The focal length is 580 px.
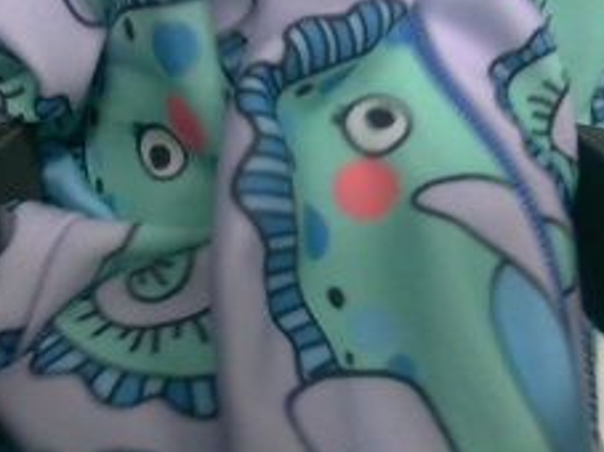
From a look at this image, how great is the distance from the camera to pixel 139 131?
8.4cm

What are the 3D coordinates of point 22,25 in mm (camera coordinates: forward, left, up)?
(77, 39, 28)

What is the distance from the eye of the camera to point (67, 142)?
0.089m

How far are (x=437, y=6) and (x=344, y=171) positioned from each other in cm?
2.5

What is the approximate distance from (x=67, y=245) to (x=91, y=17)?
0.112 ft

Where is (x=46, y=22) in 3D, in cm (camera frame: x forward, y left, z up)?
(7.8, 3.7, 2.9)

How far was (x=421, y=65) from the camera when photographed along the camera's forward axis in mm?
71

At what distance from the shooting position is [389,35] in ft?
0.238

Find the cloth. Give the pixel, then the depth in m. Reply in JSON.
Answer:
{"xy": [352, 216], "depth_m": 0.068}

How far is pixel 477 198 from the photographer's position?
6.7 centimetres

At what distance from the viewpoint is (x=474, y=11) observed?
7.4cm

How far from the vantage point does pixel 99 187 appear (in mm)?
89

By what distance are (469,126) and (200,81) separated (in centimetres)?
3.5

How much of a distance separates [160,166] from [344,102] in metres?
0.030

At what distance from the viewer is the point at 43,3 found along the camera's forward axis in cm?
7.8
